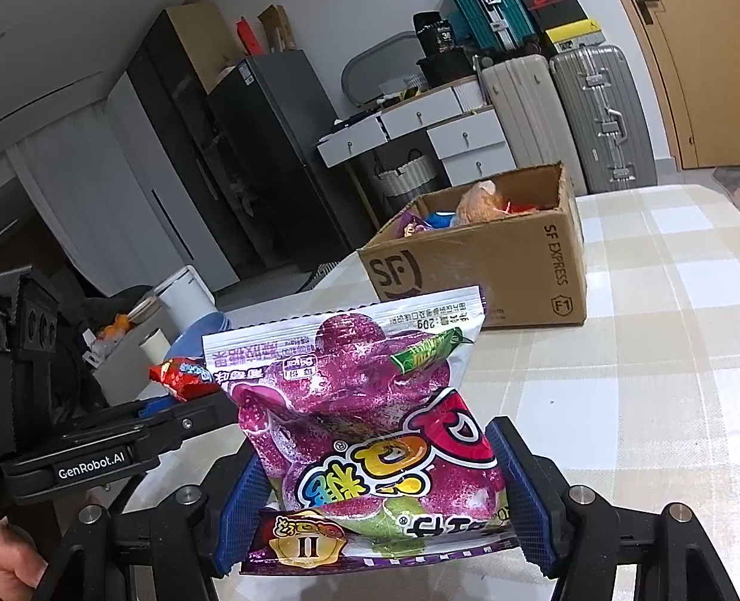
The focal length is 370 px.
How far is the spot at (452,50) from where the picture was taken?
approximately 1.44 meters

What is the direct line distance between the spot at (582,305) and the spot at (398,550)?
approximately 0.25 meters

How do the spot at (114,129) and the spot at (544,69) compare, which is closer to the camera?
the spot at (544,69)

